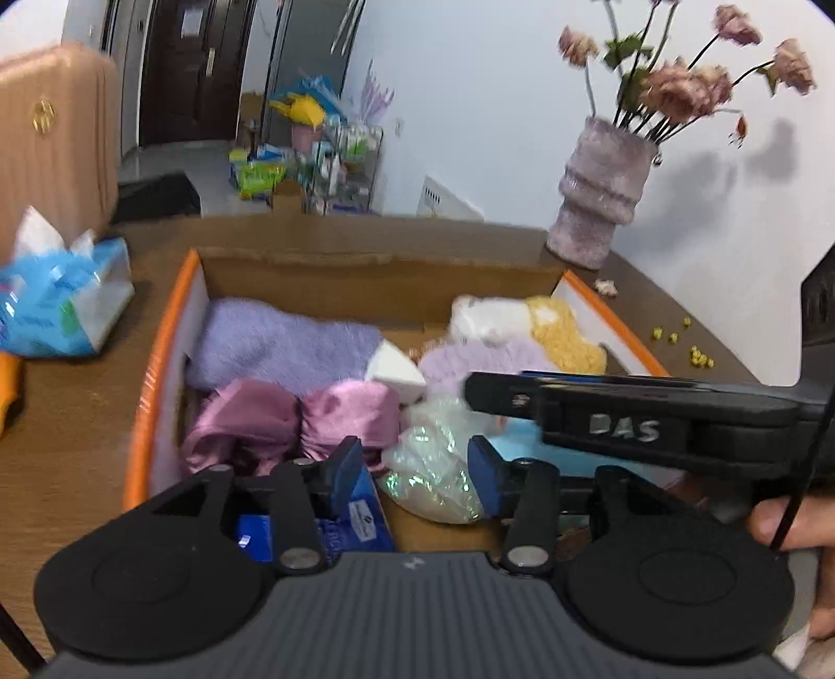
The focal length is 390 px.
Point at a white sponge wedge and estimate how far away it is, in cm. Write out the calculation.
Position in the image: (393, 369)
Opposite edges: (371, 356), (425, 393)
Apparent span = sqrt((425 - 371)^2 + (393 - 356)^2) = 65 px
Physical span: about 4.1 cm
Depth = focal length * physical span / apparent span = 390 * 4.1 / 65 = 24.6 cm
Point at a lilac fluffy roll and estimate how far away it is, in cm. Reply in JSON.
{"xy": [486, 360], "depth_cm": 26.5}
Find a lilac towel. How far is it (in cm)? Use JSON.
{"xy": [282, 340], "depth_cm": 23.1}
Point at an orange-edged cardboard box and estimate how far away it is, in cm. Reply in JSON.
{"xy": [156, 365], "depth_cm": 15.0}
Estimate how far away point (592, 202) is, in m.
0.51
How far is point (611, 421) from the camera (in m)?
0.11
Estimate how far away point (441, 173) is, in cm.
133.3
